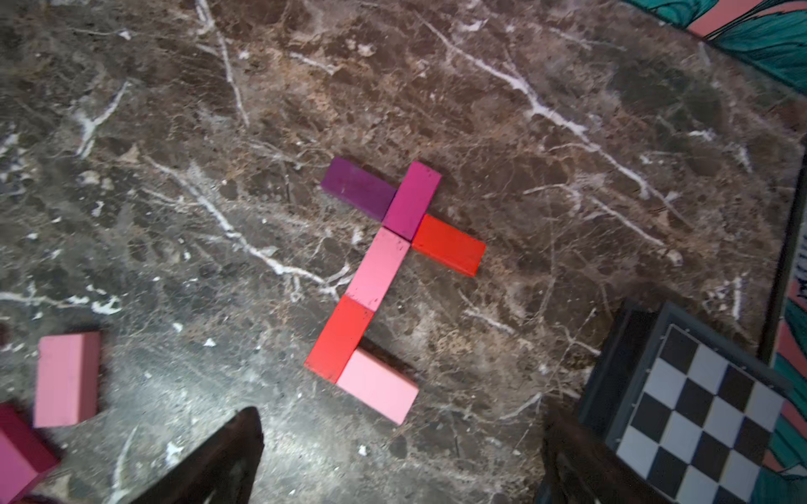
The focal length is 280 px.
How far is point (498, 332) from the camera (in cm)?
25.4
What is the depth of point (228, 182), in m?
0.245
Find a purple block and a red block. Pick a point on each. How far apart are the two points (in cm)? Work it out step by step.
Purple block: pixel (349, 182), depth ≈ 24.0 cm
Red block: pixel (351, 317), depth ≈ 23.0 cm
Gap in the image plane ≈ 10.5 cm
Depth gap = 24.0 - 23.0 = 1.0 cm
Straight-line distance = √(gap in the image plane² + depth gap²) = √(10.5² + 1.0²) = 10.5 cm
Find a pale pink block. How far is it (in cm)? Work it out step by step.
Pixel: (371, 380)
Edge pixels: (346, 365), (410, 406)
Apparent size = √((410 - 346)² + (406 - 365)²) = 76 px
Actual size ≈ 6.0 cm
Depth = focal length × actual size / apparent size = 280 × 6.0 / 76 = 22.1 cm
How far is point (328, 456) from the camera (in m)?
0.233
